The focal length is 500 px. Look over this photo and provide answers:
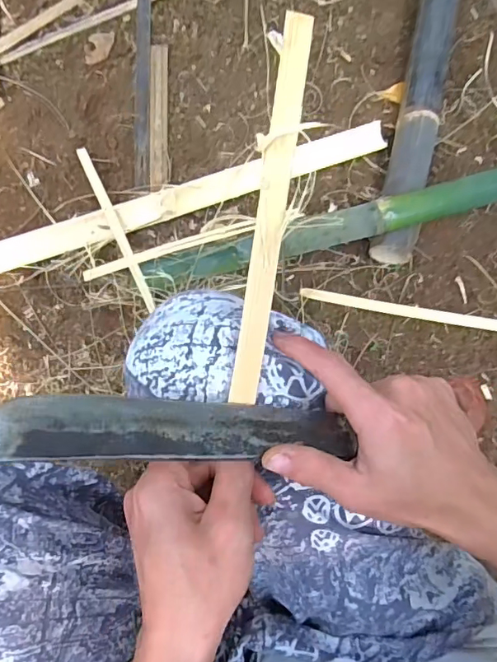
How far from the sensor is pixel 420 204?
74.7 centimetres

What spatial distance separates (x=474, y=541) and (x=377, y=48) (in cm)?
88.7

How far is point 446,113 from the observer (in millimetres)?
894

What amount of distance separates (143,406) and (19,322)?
602mm

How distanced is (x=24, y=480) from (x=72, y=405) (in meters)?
0.108

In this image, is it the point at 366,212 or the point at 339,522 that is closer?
the point at 339,522

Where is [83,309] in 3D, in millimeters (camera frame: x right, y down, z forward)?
(-267, -30, 798)

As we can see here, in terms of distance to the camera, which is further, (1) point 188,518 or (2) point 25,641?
(2) point 25,641

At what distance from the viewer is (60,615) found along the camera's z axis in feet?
0.978

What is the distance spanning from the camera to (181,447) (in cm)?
26.5

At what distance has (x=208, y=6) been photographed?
0.895 metres

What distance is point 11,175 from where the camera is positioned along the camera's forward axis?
84.3 cm

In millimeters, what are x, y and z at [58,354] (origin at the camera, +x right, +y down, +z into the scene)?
(-302, 42, 774)

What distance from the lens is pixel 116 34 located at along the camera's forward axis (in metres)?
0.868

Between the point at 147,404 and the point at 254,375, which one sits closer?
the point at 147,404

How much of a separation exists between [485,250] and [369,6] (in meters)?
0.474

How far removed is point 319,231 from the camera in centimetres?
76.5

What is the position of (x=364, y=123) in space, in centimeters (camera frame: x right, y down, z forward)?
(18.4, -32.6, 86.9)

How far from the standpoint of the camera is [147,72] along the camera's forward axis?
85.7cm

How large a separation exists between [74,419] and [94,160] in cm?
69.6

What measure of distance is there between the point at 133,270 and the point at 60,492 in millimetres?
493

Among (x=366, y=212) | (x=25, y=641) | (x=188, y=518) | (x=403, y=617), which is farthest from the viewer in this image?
(x=366, y=212)

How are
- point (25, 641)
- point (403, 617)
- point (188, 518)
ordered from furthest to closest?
1. point (403, 617)
2. point (25, 641)
3. point (188, 518)
